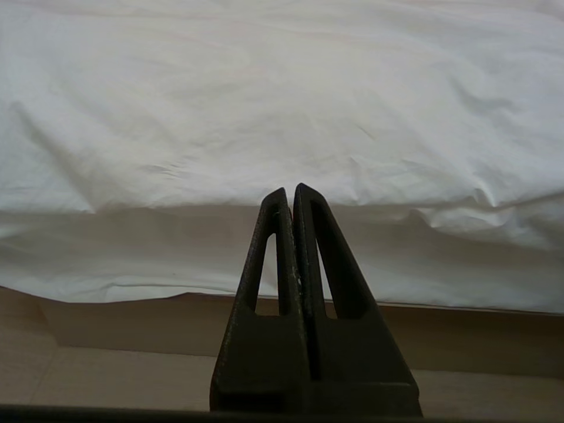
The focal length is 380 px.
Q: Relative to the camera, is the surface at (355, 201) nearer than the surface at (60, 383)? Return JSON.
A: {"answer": true}
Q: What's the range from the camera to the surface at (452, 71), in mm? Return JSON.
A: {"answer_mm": 444}
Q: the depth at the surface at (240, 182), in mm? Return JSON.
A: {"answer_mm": 385}
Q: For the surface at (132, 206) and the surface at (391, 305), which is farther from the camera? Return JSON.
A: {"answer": "surface at (391, 305)"}
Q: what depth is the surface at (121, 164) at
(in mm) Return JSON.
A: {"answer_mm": 372}
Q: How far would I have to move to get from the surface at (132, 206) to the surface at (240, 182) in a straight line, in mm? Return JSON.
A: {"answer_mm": 112}
